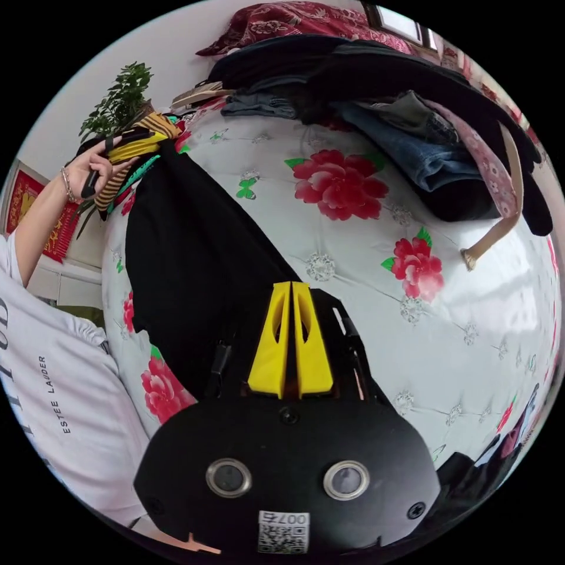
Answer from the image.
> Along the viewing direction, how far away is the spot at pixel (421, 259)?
178 millimeters from the camera.
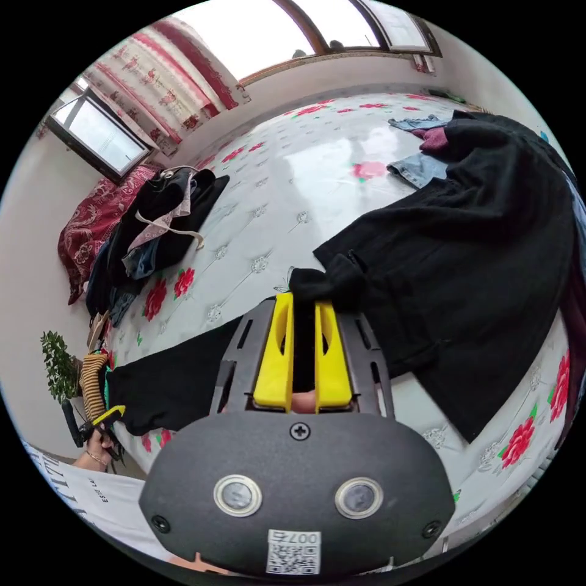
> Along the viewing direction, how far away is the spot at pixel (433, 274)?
186 millimeters from the camera.
